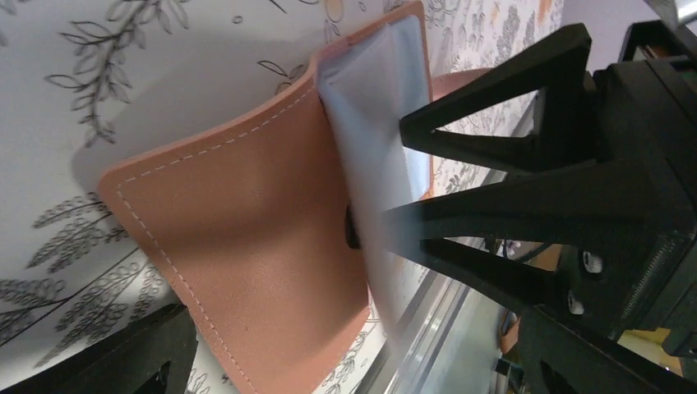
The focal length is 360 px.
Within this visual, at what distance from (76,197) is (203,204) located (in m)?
0.025

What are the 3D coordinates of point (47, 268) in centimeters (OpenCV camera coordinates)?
(-6.0, 1.4, 7.0)

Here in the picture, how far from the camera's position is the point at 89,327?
0.257 ft

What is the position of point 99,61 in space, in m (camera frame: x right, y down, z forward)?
(-0.049, -0.026, 0.069)

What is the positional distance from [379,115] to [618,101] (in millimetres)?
80

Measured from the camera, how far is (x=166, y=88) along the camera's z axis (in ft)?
0.265

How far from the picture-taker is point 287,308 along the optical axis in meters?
0.117

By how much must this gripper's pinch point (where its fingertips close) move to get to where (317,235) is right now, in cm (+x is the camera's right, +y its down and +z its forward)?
(-1.3, -2.1, 2.6)

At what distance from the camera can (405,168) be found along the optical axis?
176 millimetres

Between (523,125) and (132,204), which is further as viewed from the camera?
(523,125)

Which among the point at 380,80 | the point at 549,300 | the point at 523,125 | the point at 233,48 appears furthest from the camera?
the point at 523,125

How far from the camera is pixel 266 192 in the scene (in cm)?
10.0

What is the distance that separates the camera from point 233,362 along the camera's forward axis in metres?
0.106

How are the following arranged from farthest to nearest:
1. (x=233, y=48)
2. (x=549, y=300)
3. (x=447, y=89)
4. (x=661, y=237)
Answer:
(x=447, y=89)
(x=549, y=300)
(x=233, y=48)
(x=661, y=237)

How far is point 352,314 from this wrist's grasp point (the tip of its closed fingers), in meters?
0.056

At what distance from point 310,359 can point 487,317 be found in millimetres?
437

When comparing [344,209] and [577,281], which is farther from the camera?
[344,209]

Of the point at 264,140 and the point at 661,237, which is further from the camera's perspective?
the point at 264,140

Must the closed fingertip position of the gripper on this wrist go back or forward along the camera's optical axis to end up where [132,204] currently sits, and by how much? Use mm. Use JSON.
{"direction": "back", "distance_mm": 18}

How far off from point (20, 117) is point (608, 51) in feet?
2.270

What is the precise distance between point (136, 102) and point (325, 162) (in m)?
0.057

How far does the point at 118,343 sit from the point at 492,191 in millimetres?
95

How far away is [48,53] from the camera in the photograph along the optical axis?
63mm

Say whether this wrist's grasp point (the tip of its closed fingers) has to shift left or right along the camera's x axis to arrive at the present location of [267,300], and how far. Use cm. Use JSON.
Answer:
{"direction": "left", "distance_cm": 2.7}

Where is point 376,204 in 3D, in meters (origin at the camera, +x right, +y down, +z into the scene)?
(0.010, 0.003, 0.135)

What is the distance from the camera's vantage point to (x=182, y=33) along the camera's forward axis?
8.1 cm

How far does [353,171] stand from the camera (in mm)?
126
